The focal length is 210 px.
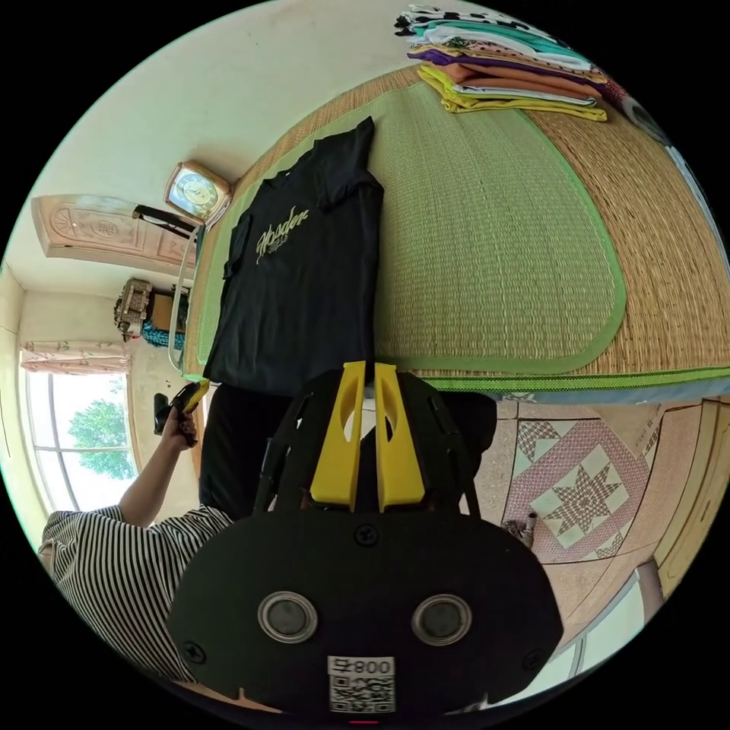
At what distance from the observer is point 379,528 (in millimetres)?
46

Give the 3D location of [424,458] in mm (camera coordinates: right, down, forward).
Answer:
(22, 30, 69)

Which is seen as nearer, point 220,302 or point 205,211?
point 220,302

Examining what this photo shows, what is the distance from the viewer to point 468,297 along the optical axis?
0.713ft

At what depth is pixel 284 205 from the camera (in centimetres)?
45.6

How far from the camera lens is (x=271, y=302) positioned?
0.43 meters

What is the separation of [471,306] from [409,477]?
216mm

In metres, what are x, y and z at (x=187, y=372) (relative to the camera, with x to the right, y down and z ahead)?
(-0.955, -0.003, 0.929)

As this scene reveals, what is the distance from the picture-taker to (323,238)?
354 millimetres

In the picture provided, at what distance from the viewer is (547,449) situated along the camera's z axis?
1.866 ft

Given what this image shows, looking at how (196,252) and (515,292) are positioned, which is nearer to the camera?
(515,292)

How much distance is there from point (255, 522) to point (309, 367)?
313mm

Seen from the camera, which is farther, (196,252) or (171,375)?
(171,375)

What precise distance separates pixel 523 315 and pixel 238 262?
77.1cm

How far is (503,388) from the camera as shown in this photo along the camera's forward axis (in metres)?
0.20

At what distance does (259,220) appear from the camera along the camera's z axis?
539mm

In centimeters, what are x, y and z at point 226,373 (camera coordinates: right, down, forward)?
(-39.6, 0.1, 54.6)

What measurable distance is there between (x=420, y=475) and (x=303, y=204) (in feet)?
1.89

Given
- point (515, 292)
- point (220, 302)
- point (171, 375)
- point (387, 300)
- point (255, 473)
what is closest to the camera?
point (515, 292)

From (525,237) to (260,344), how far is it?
508 millimetres

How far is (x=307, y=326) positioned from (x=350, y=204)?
24.3 centimetres

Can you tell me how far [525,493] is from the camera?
59.5 centimetres

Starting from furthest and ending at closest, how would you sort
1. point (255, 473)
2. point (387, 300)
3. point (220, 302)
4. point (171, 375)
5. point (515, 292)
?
point (171, 375) → point (220, 302) → point (255, 473) → point (387, 300) → point (515, 292)
